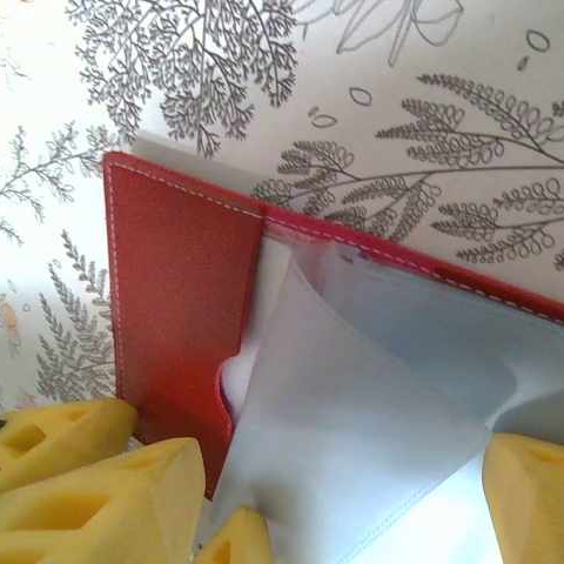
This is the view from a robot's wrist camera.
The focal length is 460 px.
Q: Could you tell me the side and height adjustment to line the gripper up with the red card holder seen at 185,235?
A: left by 1.7 inches, up by 1.2 inches
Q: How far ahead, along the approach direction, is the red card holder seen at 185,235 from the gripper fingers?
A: 2.0 inches
